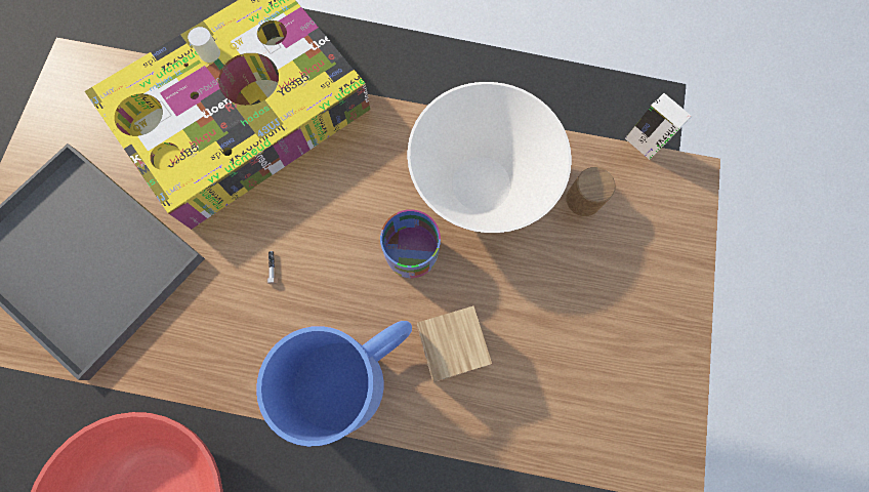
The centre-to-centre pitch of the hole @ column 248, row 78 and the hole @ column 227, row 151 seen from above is 2.7 inches.
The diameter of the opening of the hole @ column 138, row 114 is 1.6 inches.
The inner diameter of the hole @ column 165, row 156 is 1.0 inches.
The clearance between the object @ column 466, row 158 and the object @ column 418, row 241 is 0.4 inches.
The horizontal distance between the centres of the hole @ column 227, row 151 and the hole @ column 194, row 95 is 2.4 inches.
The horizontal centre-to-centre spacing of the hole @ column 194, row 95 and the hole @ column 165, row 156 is 2.3 inches.
